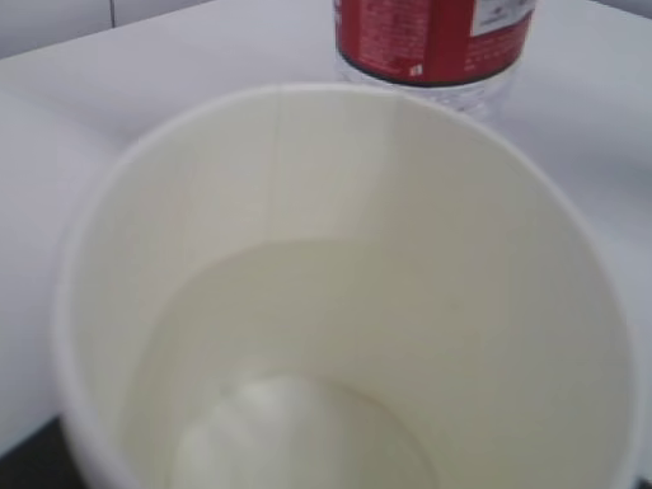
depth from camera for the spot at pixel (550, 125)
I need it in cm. 36.9cm
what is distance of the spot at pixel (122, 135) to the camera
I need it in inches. 11.5in
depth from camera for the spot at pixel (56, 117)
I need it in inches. 11.7in
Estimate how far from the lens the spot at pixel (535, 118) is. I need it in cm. 37.4cm
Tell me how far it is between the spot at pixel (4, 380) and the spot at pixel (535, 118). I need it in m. 0.312m
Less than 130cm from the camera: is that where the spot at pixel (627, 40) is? Yes
